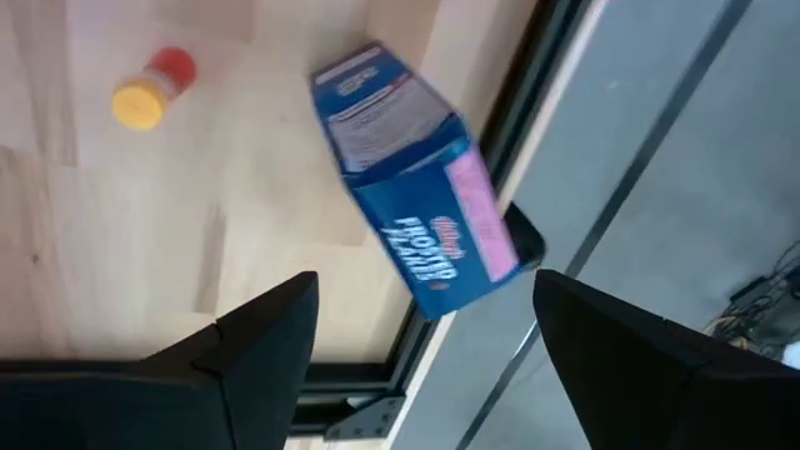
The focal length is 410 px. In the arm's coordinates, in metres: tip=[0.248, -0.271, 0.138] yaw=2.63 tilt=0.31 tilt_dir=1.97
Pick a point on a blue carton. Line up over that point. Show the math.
Blue carton: pixel (419, 214)
Going straight down, the gripper lands at: (416, 250)
Offset right in the image ≈ 0.000 m
Offset up in the image ≈ 0.012 m
Image right, in the arm's axes = (cos(yaw), sin(yaw)) = (cos(2.63), sin(2.63)) = (-0.872, 0.490)
Image up, in the arm's axes = (-sin(yaw), cos(yaw)) = (-0.490, -0.872)
Move = offset right × image right + offset up × image up = 0.000 × (-0.872, 0.490) + 0.012 × (-0.490, -0.872) = (-0.006, -0.010) m
Target = tip + move = (0.248, -0.271) + (-0.006, -0.010) = (0.242, -0.281) m
Length of the move = √((-0.006)² + (-0.010)²) = 0.012 m
Lined up before moving (within 0.02 m)? 0.012 < 0.02, so yes
